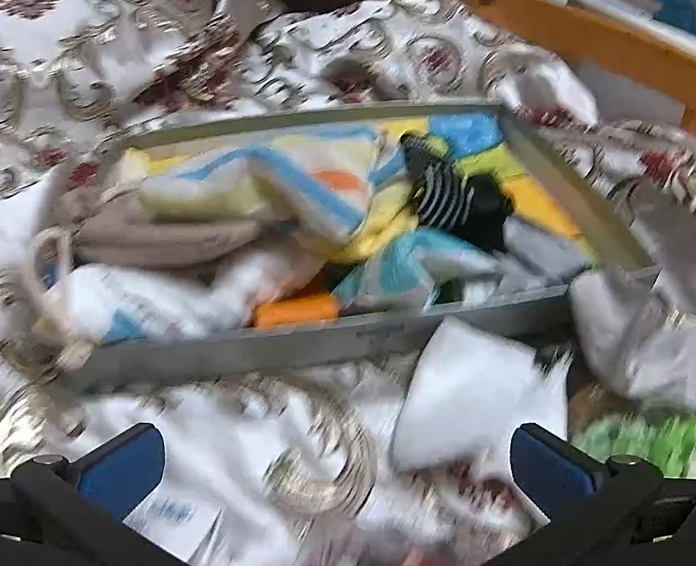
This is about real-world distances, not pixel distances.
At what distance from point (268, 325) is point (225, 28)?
45.3cm

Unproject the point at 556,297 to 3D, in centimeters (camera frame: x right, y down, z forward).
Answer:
(11.2, 0.7, 27.5)

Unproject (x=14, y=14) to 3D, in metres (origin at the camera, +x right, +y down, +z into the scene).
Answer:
(-0.356, -0.292, 0.445)

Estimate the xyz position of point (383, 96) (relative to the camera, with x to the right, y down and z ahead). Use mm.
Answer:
(40, -210, 580)

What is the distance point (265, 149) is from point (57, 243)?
5.14 inches

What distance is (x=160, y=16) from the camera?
54.7 cm

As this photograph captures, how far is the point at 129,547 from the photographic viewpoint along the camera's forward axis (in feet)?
0.21

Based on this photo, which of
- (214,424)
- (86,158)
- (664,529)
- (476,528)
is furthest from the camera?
(86,158)

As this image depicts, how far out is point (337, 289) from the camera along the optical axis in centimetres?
29.0

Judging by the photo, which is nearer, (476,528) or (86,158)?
(476,528)

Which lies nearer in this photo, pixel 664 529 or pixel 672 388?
pixel 664 529

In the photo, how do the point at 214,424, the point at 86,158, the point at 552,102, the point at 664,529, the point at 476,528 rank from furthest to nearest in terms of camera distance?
1. the point at 552,102
2. the point at 86,158
3. the point at 214,424
4. the point at 476,528
5. the point at 664,529

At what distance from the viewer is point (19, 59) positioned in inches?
16.78

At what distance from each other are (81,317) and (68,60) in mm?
371

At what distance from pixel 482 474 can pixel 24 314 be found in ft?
0.85

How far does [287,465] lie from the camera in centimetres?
23.7

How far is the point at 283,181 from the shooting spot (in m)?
0.24

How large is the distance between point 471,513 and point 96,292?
0.20 m

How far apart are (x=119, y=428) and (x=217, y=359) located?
0.199ft

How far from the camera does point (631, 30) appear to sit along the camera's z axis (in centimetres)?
46.8

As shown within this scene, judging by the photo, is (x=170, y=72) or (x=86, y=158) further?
(x=170, y=72)

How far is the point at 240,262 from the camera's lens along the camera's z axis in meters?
0.26

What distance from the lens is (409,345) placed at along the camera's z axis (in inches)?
11.19
